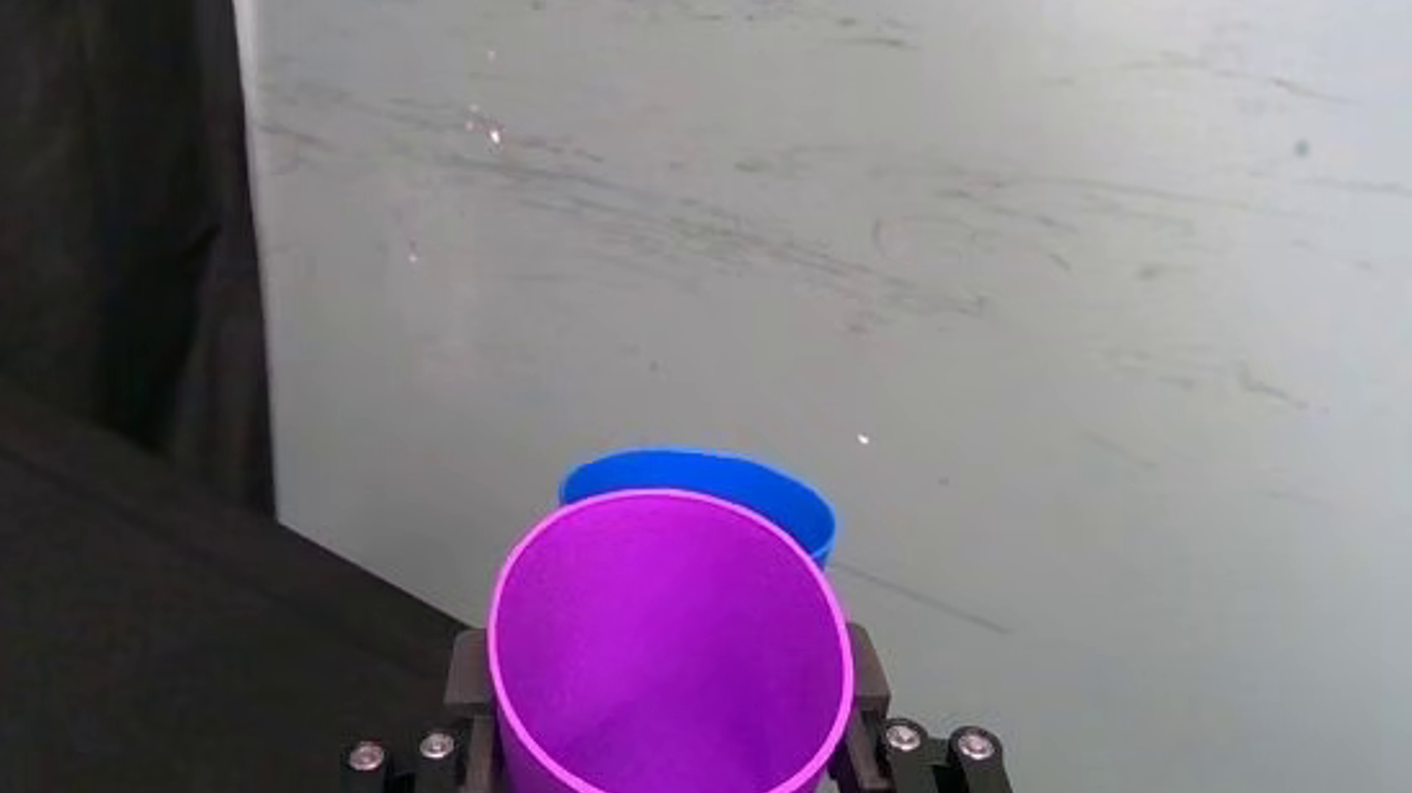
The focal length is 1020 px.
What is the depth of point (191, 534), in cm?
53.6
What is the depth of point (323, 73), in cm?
87.4
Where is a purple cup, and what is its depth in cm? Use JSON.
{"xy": [666, 683], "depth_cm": 17.6}
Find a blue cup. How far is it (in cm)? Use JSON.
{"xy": [787, 490], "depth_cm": 25.0}
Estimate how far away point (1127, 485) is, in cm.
54.1
